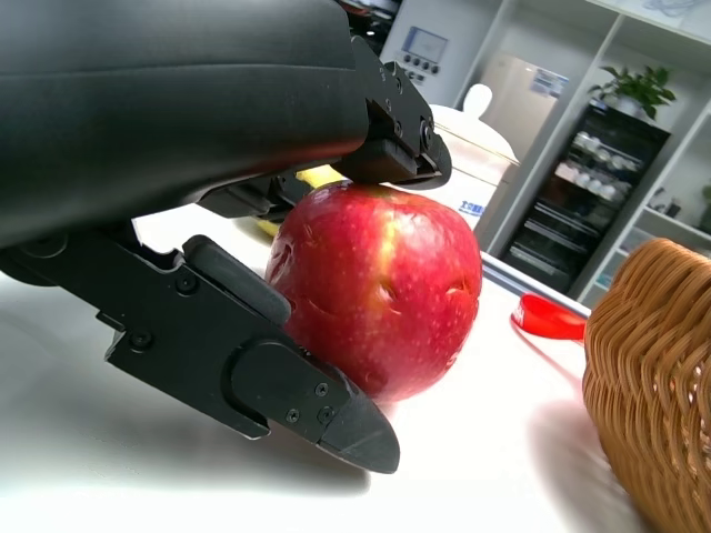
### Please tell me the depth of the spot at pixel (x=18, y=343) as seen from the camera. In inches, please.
4.8 in

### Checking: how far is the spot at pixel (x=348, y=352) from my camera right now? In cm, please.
11.4 cm

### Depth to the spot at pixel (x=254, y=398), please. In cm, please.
9.3 cm

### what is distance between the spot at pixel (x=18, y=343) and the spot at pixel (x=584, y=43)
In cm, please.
311.0 cm

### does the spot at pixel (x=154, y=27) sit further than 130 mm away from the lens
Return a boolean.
False

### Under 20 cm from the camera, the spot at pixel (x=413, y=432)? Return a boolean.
True

